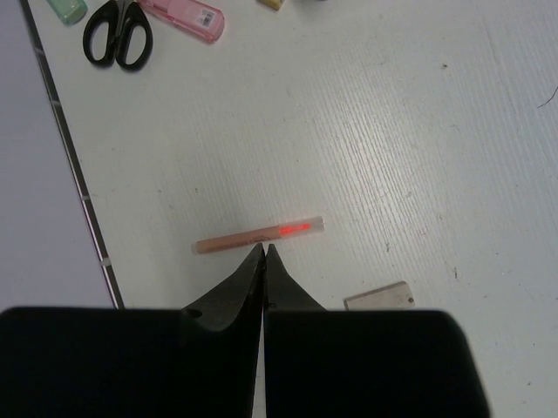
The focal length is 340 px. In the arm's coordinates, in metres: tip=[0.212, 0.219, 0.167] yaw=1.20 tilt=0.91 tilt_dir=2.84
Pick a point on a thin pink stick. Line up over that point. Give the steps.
Thin pink stick: at (259, 233)
Going straight down, the gripper lands at: (286, 236)
Offset right in the picture: about -0.024 m
Offset up in the picture: about 0.002 m
Picture right, in the arm's axes = (cos(yaw), sin(yaw)) = (cos(1.20), sin(1.20)) = (0.362, 0.932)
Picture up, in the arm's axes = (-sin(yaw), cos(yaw)) = (-0.932, 0.362)
Move = offset right * picture right + offset up * picture up = -0.024 * (0.362, 0.932) + 0.002 * (-0.932, 0.362) = (-0.011, -0.022) m
Goal = tip + move = (0.212, 0.219) + (-0.011, -0.022) = (0.201, 0.197) m
Length of the move = sqrt((-0.011)^2 + (-0.022)^2) = 0.025 m
Lined up already (within 0.02 m)? 0.025 >= 0.02, so no
